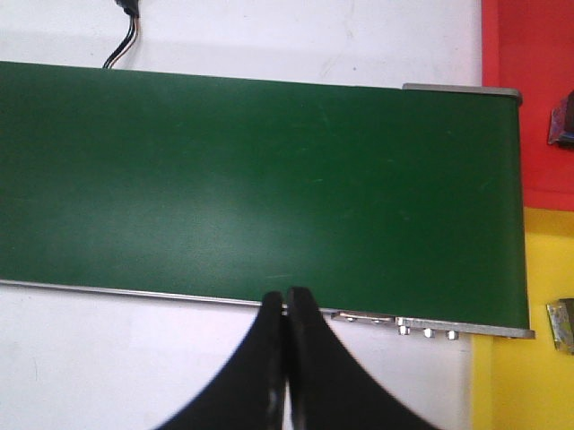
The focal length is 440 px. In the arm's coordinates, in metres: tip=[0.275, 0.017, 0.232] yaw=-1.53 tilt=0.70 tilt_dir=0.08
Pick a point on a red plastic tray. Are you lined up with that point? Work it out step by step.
Red plastic tray: pixel (526, 33)
Going straight down, the gripper lands at: (304, 344)
Error right in the image ≈ 0.199 m
Error up in the image ≈ 0.252 m
Image right, in the arm's axes = (cos(yaw), sin(yaw)) = (cos(-1.53), sin(-1.53)) = (0.041, -0.999)
Image up, in the arm's axes = (-sin(yaw), cos(yaw)) = (0.999, 0.041)
Move = error right · image right + error up · image up = 0.199 · (0.041, -0.999) + 0.252 · (0.999, 0.041) = (0.260, -0.188) m
New position = tip + move = (0.275, 0.017) + (0.260, -0.188) = (0.535, -0.171) m
Length of the move = √(0.260² + (-0.188)²) = 0.321 m
Lined up (within 0.02 m)? 0.321 ≥ 0.02, so no
